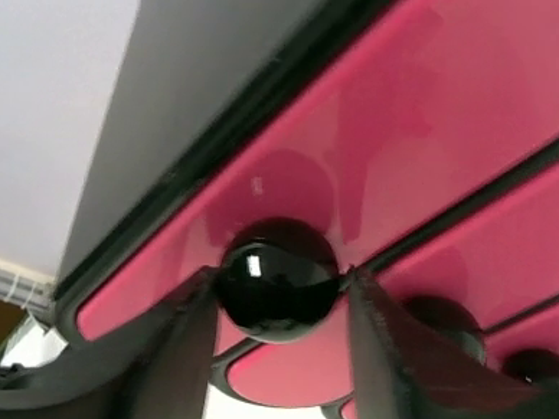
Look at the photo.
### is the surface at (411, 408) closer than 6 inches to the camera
Yes.

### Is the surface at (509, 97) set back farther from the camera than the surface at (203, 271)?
No.

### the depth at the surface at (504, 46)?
4.1 inches.

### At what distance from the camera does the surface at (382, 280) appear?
6.3 inches.

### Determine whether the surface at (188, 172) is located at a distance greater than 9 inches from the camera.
No.

